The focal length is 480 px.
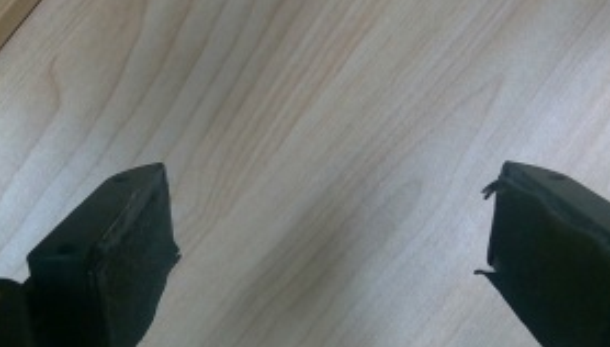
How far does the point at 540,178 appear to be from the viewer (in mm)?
97

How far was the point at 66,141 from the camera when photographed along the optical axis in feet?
0.559

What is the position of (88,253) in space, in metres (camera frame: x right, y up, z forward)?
(-0.033, -0.012, 0.072)

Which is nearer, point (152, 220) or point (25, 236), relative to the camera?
point (152, 220)

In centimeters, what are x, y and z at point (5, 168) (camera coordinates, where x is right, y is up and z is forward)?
(-10.7, 0.2, 16.8)

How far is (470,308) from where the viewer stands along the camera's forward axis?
16.8 cm

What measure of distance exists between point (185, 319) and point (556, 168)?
0.475 feet

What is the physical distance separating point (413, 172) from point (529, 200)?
80 mm

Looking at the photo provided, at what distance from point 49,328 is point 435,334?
132mm

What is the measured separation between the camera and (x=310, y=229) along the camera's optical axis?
16.9 cm

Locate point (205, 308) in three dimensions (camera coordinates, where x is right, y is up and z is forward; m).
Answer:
(-0.035, -0.048, 0.165)

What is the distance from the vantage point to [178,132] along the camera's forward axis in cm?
17.2

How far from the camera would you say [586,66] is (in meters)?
0.181

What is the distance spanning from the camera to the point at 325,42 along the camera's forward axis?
0.586 feet

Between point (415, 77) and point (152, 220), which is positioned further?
point (415, 77)

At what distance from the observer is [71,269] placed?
7.0 centimetres

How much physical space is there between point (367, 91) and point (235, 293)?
87 millimetres

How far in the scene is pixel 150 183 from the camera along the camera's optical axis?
9.8 centimetres

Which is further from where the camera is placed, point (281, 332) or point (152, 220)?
point (281, 332)

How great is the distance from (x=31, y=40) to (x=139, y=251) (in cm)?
12.7
